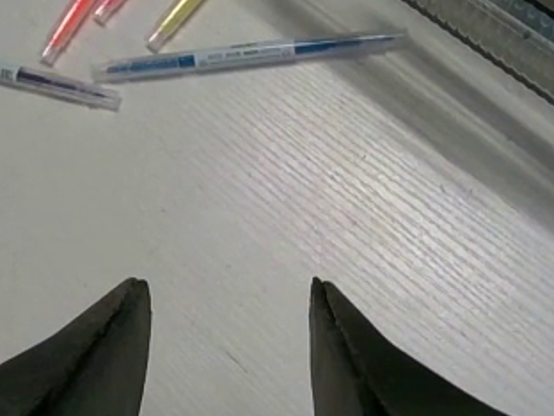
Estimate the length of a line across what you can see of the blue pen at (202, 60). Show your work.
Real size ≈ 14.9 cm
Edges: (94, 72), (401, 39)
Apparent size = sqrt((401 - 94)^2 + (72 - 39)^2) = 309 px
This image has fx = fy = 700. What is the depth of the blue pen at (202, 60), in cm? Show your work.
Distance from the camera = focal length * real size / apparent size = 700 * 14.9 / 309 = 33.8 cm
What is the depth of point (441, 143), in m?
0.316
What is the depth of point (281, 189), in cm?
32.2
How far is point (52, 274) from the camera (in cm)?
32.8
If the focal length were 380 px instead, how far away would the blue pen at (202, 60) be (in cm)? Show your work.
Distance from the camera = focal length * real size / apparent size = 380 * 14.9 / 309 = 18.3 cm
